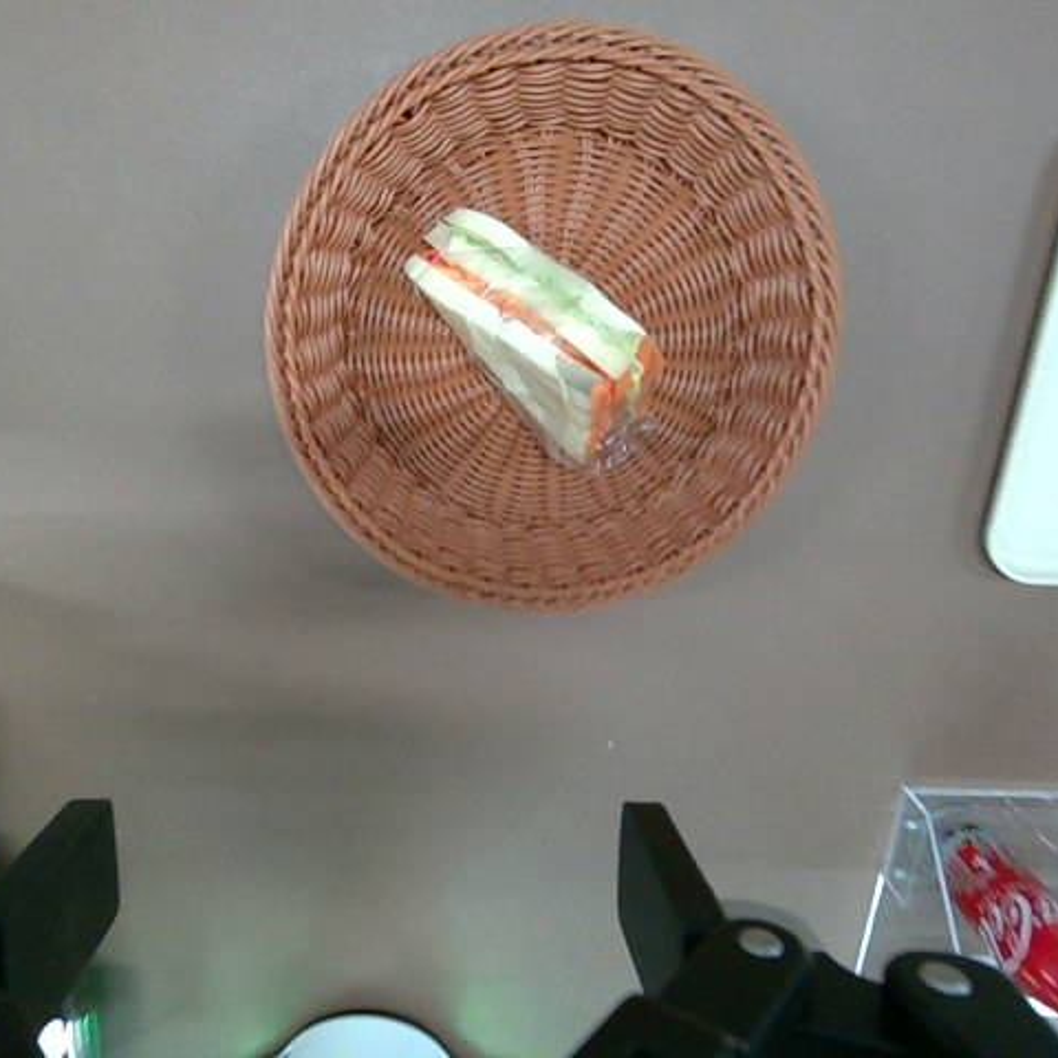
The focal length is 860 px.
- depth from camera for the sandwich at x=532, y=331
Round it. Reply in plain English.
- 39 centimeters, roughly.
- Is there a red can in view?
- Yes, at the lower right.
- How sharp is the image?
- The image is slightly soft and grainy, but the main objects are clear.
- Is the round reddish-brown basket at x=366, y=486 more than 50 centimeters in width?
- no
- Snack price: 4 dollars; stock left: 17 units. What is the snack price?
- The snack price is 4 dollars.
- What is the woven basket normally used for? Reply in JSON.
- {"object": "woven basket", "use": "holding or serving items such as food"}
